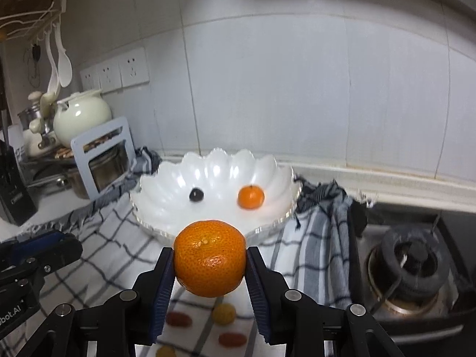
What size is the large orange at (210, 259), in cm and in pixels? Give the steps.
Physical span ≈ 3.6 cm
Edge pixels: (174, 259), (246, 259)
Span in the image = 246 − 174 = 72 px
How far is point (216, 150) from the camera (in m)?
0.488
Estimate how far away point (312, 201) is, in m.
0.368
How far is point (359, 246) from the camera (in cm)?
27.4
